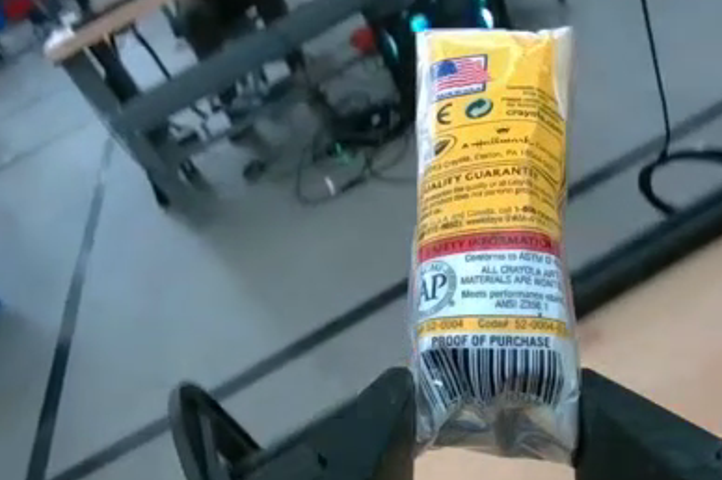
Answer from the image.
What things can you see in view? Crayola packet, gripper fingers, table, cables, floor
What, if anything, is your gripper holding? I'm holding a small yellow-and-white Crayola packet between my gripper fingers.
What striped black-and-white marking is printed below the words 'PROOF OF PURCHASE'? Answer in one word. Barcode
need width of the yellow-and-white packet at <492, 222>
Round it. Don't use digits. three centimetres
